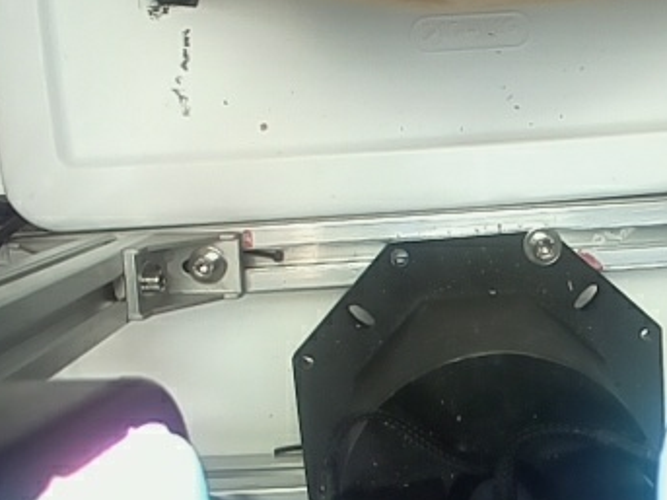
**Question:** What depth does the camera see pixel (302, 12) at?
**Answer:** 28.2 centimetres

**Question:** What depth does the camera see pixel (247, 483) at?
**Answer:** 31.6 centimetres

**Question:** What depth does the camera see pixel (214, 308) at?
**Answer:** 31.3 centimetres

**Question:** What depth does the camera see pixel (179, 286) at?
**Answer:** 29.7 centimetres

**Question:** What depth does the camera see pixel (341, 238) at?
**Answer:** 29.3 centimetres

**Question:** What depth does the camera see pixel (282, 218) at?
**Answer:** 29.5 centimetres

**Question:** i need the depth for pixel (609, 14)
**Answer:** 26.3 centimetres

